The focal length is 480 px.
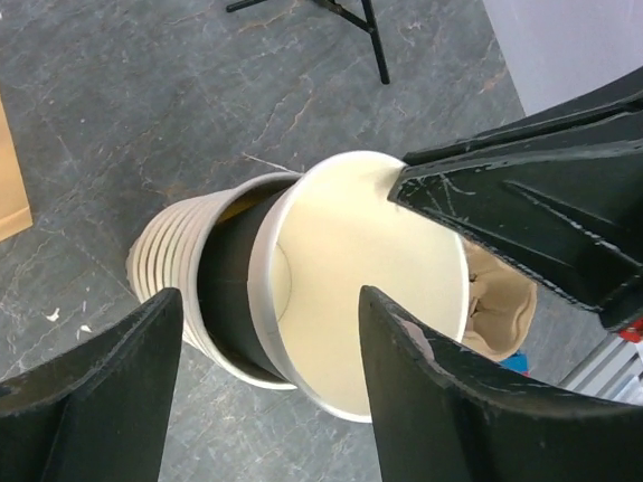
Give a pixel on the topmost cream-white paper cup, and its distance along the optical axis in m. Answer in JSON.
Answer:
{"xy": [363, 272], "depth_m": 0.203}

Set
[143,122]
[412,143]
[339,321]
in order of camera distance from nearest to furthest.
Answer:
1. [339,321]
2. [143,122]
3. [412,143]

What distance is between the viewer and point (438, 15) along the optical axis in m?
0.590

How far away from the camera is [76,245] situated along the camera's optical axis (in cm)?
36.0

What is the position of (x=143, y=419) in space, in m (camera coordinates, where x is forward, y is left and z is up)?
(0.102, 0.039, -0.039)

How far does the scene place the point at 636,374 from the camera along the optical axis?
730 millimetres

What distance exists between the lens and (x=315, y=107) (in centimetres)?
48.6

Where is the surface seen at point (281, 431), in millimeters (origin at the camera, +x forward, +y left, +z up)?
(436, 37, -172)

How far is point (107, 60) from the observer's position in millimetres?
383

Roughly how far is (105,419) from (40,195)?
0.331 m

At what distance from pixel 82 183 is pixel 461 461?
369 mm

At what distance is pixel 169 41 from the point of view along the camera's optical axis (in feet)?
1.351

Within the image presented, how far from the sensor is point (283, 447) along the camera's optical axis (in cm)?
43.6

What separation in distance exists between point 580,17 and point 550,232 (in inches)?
21.48

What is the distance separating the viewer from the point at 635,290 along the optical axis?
163 mm

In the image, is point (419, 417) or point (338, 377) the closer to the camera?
point (419, 417)

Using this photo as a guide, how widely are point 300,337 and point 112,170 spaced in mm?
252

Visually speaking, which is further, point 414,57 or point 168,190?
point 414,57
